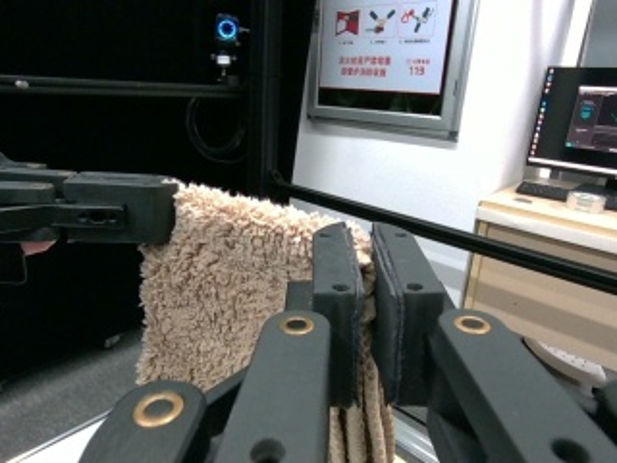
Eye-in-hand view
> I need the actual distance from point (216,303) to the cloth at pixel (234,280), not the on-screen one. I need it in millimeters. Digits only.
13
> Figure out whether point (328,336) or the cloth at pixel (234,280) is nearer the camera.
point (328,336)
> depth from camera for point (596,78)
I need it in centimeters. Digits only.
135
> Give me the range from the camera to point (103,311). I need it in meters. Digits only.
1.59
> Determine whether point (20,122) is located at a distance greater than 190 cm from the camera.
no
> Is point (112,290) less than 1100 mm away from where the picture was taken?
no
